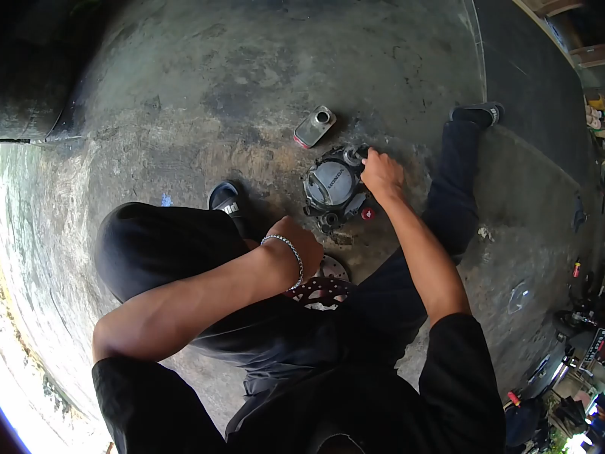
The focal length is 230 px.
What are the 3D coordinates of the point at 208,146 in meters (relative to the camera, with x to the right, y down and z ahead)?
(-0.277, -0.238, 0.617)

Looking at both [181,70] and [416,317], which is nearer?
[416,317]

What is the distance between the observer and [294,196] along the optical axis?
0.661 meters

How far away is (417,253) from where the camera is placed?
1.135 feet

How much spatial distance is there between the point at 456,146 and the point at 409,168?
178mm

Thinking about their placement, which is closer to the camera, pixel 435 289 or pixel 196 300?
pixel 196 300

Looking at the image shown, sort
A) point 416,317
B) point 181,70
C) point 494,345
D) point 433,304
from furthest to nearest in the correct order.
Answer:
point 494,345 > point 181,70 > point 416,317 > point 433,304

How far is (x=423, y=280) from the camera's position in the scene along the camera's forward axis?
0.330 meters

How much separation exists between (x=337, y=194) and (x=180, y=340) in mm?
491

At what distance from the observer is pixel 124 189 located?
0.603 metres

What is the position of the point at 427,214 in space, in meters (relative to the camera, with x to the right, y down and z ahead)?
(0.310, -0.032, 0.518)

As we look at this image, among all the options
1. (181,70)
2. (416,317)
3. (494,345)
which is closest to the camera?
(416,317)

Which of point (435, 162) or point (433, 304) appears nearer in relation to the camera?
point (433, 304)

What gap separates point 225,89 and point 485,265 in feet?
3.879

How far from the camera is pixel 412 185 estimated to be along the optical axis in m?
0.682

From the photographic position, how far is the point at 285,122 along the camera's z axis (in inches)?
24.48

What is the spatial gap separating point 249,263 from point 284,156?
1.548ft

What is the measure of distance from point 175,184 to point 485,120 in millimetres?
1042

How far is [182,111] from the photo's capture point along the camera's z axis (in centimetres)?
58.2

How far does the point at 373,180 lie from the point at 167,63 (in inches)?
29.15

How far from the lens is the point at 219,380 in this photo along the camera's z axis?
781 millimetres

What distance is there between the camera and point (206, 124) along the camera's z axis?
60.1 centimetres

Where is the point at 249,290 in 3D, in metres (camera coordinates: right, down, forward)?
(-0.055, 0.065, 0.229)
